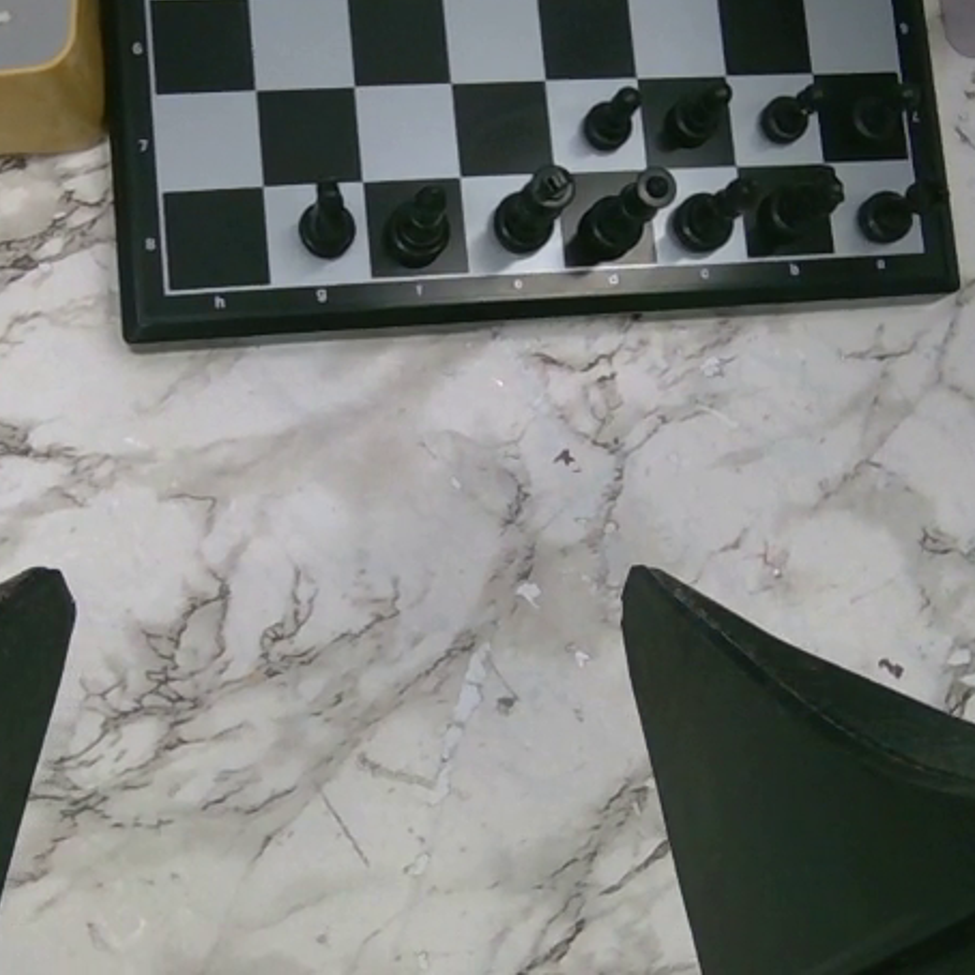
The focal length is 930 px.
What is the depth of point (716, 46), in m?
0.31
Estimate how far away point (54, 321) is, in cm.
30.0
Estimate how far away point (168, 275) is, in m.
0.29
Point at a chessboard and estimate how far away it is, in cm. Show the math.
Pixel: (445, 132)
Edges: (115, 144), (932, 97)
Apparent size = √((932 - 115)² + (144 - 97)²) = 818 px
Actual size ≈ 27.7 cm
Distance from the camera = focal length × actual size / apparent size = 930 × 27.7 / 818 = 31.5 cm
